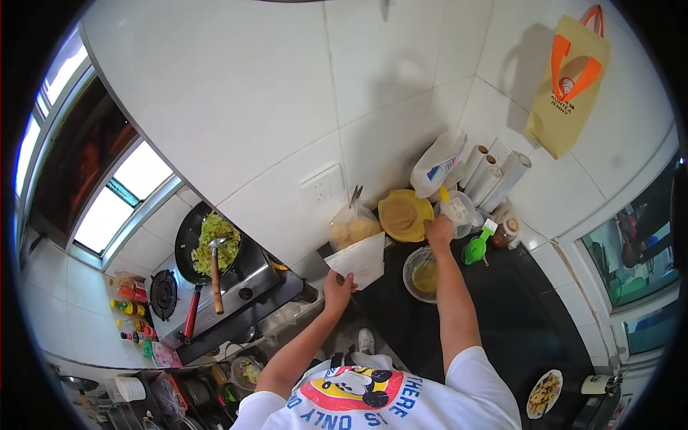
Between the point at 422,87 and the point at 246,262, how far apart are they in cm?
76.2

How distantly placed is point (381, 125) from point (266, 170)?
0.822ft

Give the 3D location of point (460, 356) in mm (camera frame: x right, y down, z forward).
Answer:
(165, 209, 256)

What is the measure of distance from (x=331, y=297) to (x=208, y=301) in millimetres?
573

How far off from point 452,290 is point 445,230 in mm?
163

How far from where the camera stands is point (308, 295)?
1141 millimetres

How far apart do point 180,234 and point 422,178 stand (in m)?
0.882

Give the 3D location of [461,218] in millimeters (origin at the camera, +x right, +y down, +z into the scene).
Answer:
(329, 1, 602)

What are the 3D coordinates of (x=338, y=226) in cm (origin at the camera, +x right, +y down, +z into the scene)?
(-3.5, 2.2, 57.6)

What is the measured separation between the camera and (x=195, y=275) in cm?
64.2

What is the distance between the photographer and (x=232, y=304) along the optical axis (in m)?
0.703

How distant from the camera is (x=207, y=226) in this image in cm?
74.8

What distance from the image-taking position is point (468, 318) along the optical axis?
1.104ft

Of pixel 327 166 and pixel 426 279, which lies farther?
pixel 426 279

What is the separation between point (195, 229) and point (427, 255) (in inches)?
32.55

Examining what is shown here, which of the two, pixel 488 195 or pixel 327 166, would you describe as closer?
pixel 327 166

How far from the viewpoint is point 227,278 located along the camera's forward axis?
0.733 metres

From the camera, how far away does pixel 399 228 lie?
0.590 m

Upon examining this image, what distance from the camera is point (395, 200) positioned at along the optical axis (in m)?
0.613

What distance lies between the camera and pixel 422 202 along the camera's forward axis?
2.016ft
